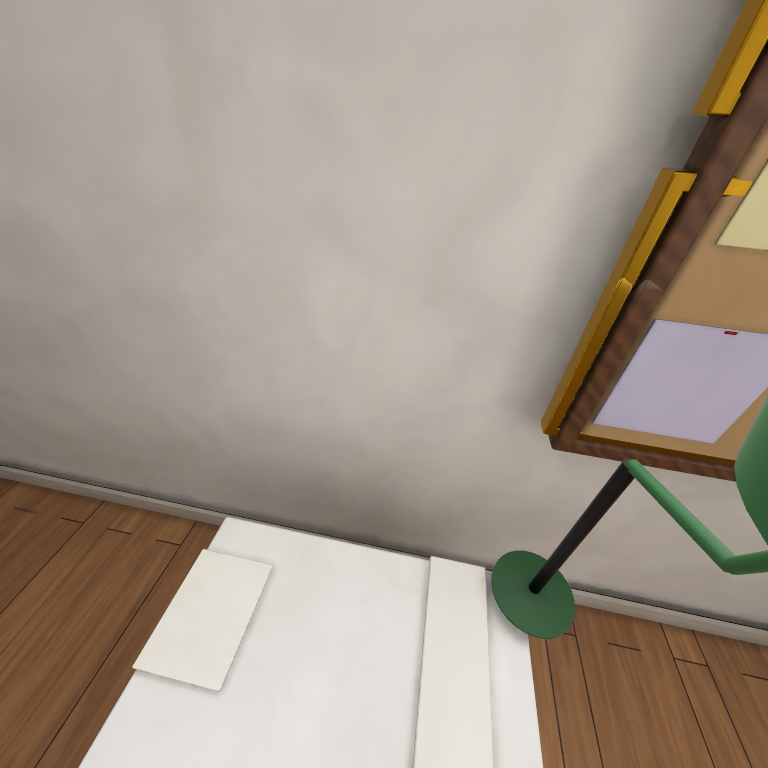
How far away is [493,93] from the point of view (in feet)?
2.098

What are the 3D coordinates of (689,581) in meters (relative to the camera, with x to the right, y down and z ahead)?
(1.254, 0.811, 1.441)

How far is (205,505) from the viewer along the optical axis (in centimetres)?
181.2

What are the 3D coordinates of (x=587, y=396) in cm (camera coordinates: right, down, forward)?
(48.1, 3.0, 83.0)

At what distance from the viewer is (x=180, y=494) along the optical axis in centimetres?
179.0

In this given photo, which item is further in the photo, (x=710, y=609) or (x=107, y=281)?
(x=710, y=609)

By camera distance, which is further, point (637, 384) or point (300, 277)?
point (300, 277)

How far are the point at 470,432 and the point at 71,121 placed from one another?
1.305m

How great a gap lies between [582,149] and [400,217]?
0.369m

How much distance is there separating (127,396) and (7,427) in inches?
35.04

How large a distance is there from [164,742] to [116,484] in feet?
5.107

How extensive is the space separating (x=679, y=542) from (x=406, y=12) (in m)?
1.764

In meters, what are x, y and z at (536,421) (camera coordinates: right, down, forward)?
(0.470, 0.116, 1.081)

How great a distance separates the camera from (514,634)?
839mm

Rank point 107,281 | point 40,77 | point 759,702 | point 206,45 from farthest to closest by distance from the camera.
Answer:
point 759,702 → point 107,281 → point 40,77 → point 206,45

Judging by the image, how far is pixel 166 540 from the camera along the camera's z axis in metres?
1.693

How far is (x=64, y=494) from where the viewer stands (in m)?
1.847

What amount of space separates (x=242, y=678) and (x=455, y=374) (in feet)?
2.876

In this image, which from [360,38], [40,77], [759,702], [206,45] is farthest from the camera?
[759,702]

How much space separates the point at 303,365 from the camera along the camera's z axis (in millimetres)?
1116

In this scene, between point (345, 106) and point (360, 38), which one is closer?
point (360, 38)

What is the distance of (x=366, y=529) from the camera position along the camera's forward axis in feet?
5.452

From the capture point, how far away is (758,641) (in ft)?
4.898
